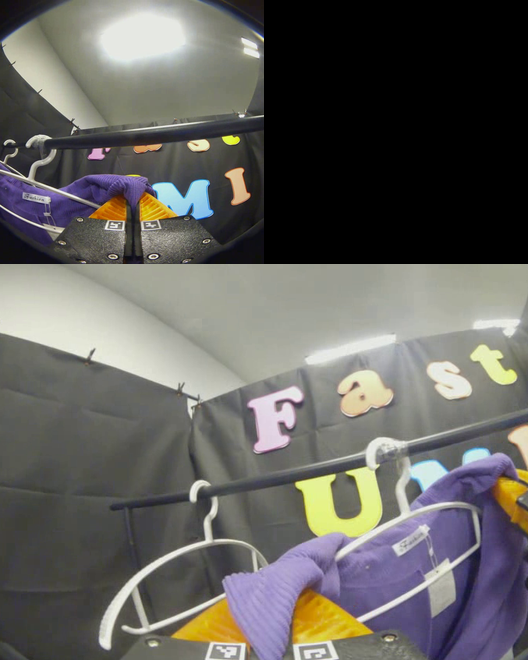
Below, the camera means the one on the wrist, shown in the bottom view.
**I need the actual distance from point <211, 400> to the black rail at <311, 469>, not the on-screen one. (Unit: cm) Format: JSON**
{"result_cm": 119.1}

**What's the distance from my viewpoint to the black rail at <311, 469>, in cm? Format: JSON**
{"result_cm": 27.4}

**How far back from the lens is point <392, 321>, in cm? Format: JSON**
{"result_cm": 189.8}

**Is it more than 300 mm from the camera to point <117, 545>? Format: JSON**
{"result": true}

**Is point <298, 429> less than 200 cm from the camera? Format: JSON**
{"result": true}

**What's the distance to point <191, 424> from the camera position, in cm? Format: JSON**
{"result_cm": 133.7}

